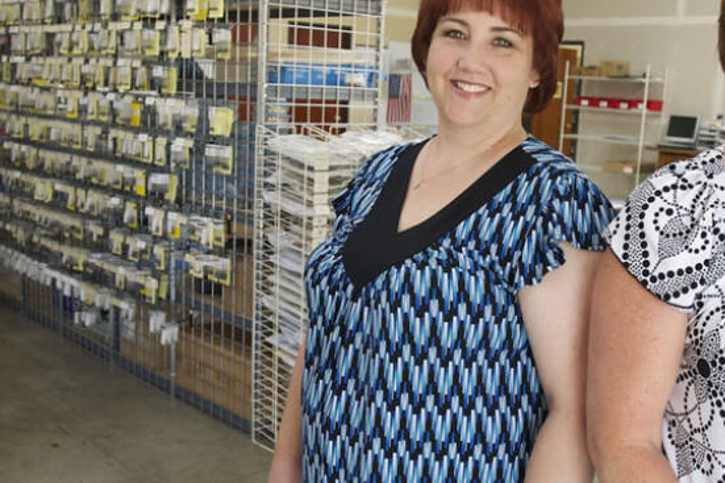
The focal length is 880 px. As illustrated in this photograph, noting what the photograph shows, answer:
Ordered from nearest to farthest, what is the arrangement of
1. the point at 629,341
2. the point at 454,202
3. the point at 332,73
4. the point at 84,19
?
the point at 629,341 < the point at 454,202 < the point at 332,73 < the point at 84,19

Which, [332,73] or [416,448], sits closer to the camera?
[416,448]

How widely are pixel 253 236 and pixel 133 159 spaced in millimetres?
1016

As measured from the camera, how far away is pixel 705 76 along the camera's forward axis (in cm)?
1082

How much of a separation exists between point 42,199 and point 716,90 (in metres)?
8.58

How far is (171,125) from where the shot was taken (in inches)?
157

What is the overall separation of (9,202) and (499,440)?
488 cm

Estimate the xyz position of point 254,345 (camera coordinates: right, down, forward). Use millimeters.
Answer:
(-451, 440, 3711)

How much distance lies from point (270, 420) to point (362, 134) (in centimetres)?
130

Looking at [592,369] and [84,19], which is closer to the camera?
[592,369]

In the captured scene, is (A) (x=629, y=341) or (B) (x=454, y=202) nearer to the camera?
(A) (x=629, y=341)

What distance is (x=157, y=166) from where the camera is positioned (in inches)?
164

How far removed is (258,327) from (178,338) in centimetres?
72

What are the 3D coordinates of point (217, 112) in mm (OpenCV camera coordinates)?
(-600, -535, 3703)

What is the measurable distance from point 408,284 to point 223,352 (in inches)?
118

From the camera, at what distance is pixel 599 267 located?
1.12m

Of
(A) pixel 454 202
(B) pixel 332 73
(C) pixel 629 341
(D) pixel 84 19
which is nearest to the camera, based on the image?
(C) pixel 629 341

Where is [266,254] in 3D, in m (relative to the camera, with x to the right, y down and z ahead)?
(-0.39, 0.06, 3.63)

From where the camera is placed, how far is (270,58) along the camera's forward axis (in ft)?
11.8

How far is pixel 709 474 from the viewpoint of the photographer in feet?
3.43

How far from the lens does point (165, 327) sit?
4221mm

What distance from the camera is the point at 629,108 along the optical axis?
11.2 m

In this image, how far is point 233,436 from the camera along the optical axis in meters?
3.93
